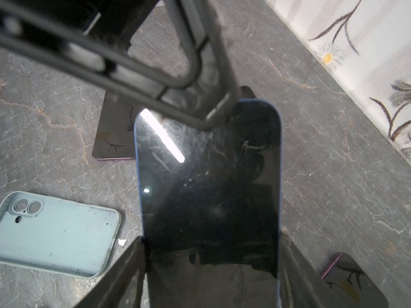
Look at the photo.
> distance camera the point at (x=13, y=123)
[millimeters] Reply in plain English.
The point at (x=13, y=123) appears at a camera distance of 290 millimeters.
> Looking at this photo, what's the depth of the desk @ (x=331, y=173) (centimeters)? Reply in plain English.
Looking through the camera, the desk @ (x=331, y=173) is about 29.4 centimeters away.
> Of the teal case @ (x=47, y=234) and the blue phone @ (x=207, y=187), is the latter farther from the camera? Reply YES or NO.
NO
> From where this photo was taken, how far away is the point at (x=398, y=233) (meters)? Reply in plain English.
The range from the camera to the point at (x=398, y=233) is 0.262 meters.
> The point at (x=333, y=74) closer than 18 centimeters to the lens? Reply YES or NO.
NO
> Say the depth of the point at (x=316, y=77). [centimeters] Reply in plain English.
The distance between the lens and the point at (x=316, y=77) is 38.9 centimeters.
